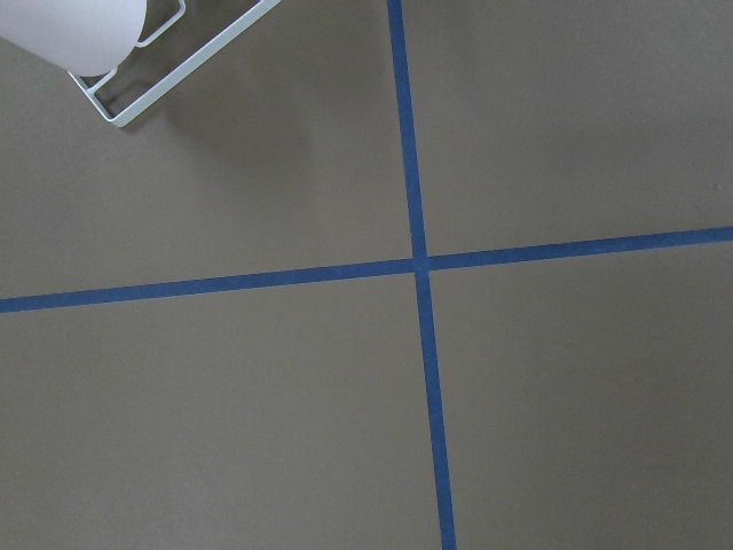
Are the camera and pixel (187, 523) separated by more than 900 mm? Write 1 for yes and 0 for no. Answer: 0
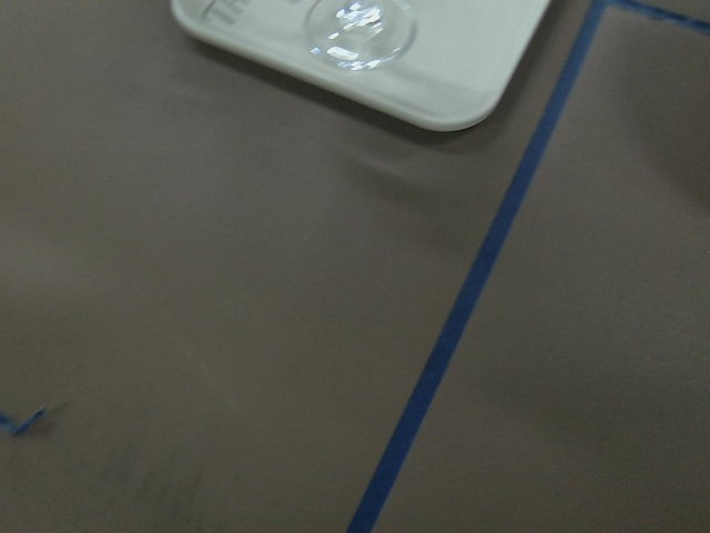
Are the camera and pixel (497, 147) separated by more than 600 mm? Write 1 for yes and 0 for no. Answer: 0
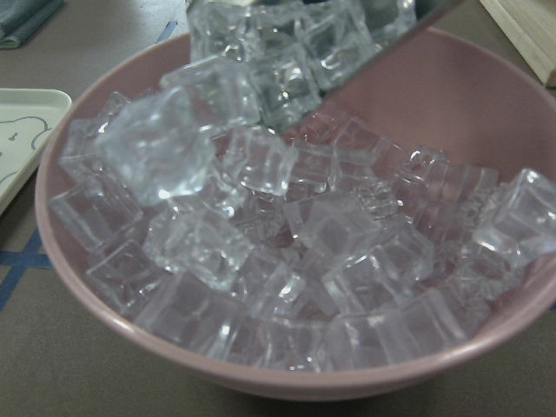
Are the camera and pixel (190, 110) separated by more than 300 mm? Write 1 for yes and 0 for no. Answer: 0
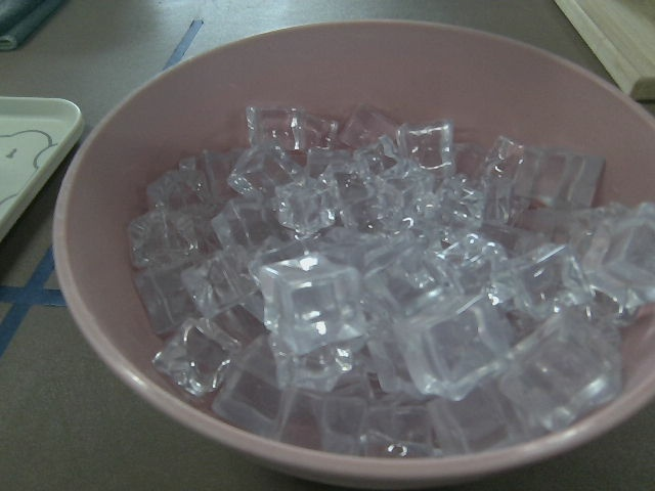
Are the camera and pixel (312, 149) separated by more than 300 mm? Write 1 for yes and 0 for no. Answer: 0
